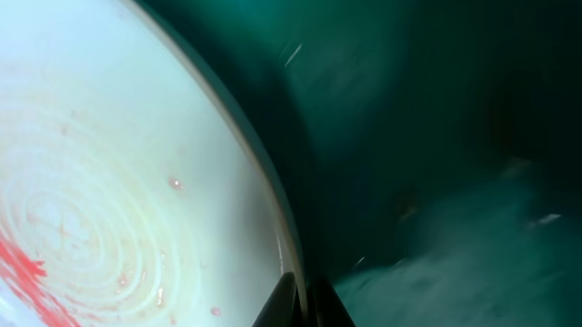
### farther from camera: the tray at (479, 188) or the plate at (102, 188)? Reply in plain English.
The plate, by depth.

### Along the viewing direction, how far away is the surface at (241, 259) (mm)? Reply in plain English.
Roughly 104 millimetres.

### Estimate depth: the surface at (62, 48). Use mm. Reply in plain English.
I'd say 97 millimetres.

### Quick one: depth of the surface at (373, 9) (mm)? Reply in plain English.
I'd estimate 69 millimetres.

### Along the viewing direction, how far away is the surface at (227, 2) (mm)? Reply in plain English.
77 millimetres from the camera.

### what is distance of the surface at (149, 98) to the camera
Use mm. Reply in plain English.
About 94 millimetres.

